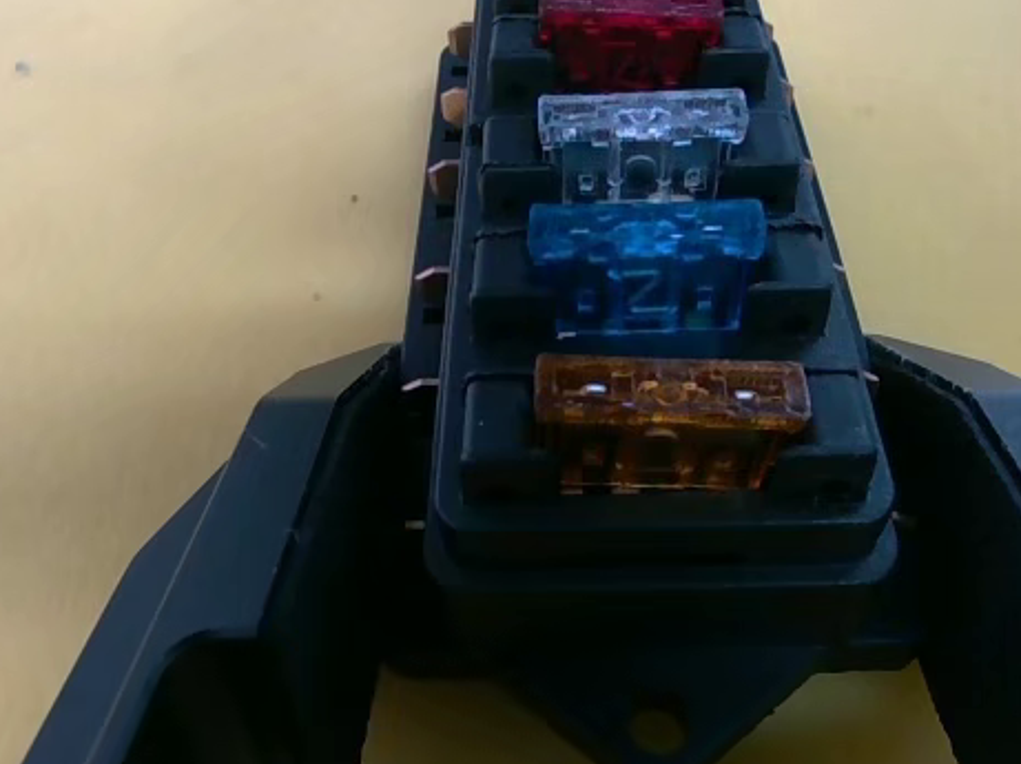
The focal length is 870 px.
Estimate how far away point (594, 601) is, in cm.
7.0
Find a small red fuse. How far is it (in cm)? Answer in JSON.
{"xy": [614, 36], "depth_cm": 10.5}
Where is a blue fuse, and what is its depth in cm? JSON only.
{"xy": [627, 266], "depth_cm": 7.5}
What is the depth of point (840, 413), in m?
0.07
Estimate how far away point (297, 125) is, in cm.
13.6
